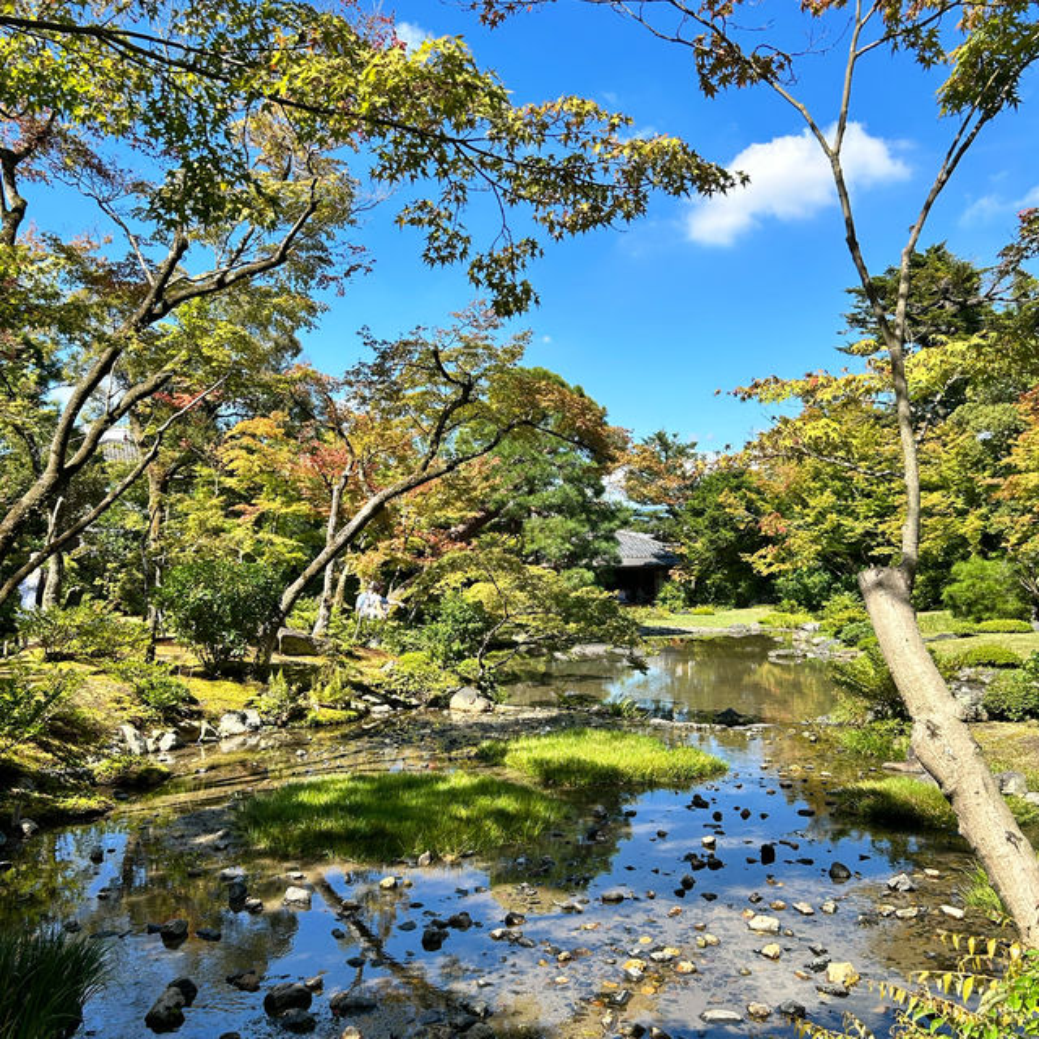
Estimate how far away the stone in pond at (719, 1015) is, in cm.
382.6
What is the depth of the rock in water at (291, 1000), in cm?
386.1
